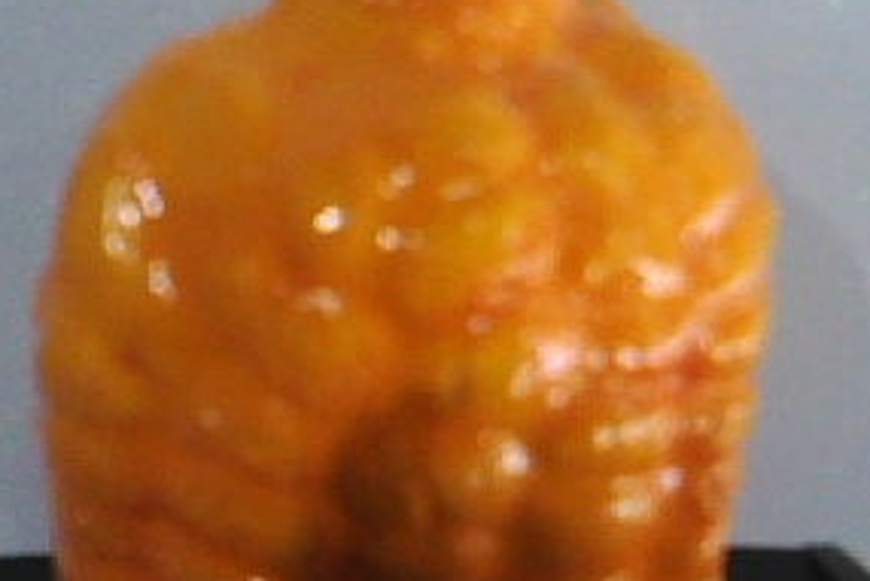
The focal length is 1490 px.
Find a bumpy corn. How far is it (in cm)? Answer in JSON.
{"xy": [403, 296], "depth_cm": 7.8}
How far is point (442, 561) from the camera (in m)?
0.081
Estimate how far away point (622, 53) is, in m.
0.087
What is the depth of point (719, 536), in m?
0.091
